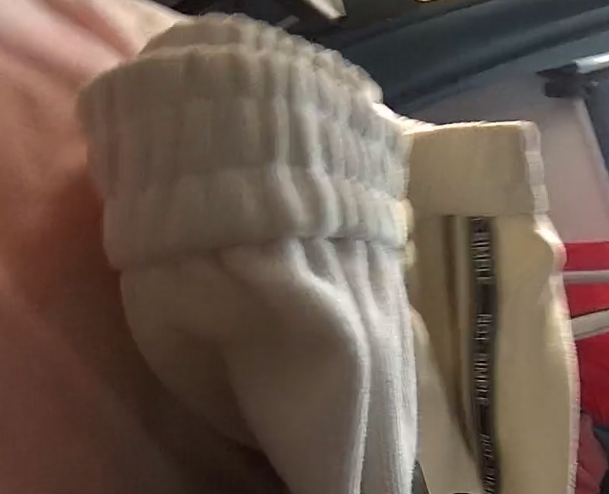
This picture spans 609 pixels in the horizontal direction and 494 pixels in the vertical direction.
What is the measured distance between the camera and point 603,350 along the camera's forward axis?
1.168 metres

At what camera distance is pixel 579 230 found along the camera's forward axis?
4.902ft

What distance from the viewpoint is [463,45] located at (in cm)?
152.3

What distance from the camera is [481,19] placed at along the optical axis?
149.3 centimetres

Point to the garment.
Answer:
[296,231]

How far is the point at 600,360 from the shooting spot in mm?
1172

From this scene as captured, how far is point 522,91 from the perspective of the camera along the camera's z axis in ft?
5.101

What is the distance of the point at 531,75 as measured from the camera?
1539 millimetres

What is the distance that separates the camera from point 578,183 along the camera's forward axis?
1501mm
